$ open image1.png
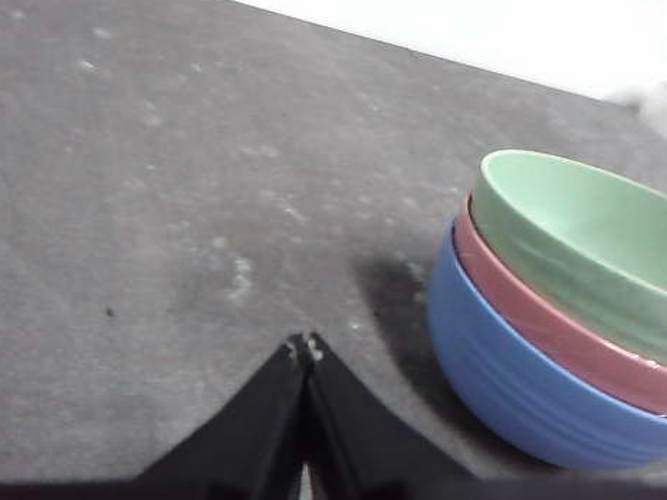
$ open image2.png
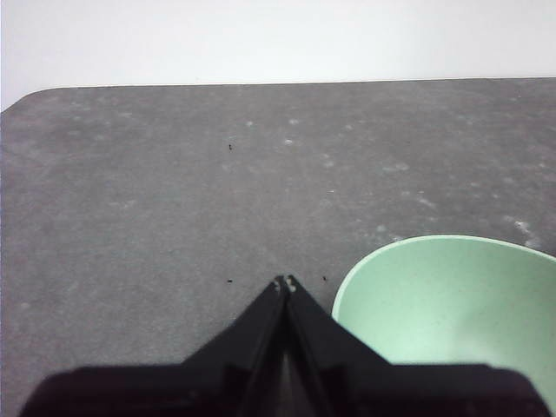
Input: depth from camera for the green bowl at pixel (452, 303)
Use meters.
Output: 0.242 meters
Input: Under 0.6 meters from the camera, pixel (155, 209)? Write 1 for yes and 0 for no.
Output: 1
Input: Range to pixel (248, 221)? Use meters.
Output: 0.374 meters
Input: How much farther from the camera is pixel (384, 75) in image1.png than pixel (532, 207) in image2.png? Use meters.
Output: 0.349 meters
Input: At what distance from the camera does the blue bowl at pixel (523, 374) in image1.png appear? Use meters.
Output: 0.270 meters
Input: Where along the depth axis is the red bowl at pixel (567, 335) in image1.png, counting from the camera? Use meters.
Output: 0.255 meters
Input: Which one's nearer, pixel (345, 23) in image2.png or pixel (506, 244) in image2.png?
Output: pixel (506, 244) in image2.png
